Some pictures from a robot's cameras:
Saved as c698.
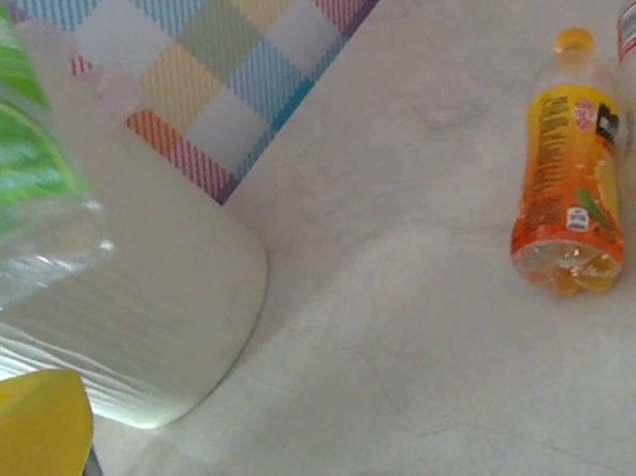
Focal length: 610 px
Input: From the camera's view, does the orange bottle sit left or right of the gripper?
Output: Right
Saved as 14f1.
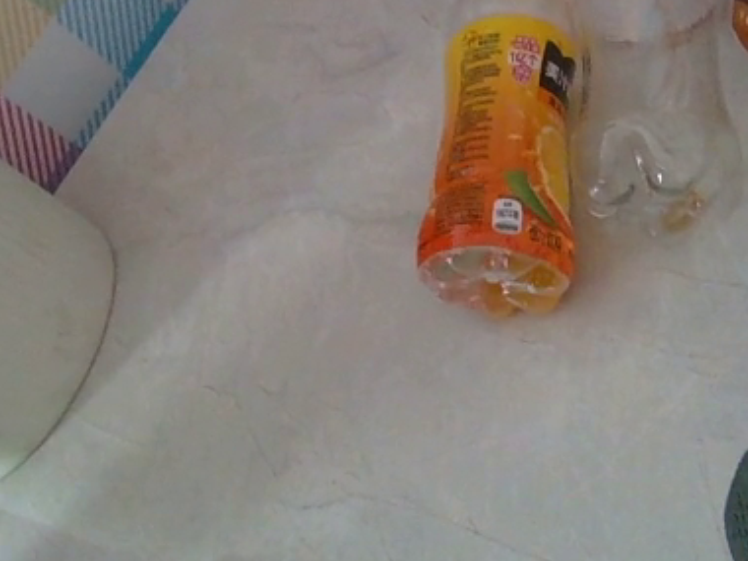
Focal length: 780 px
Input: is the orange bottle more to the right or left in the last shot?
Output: Right
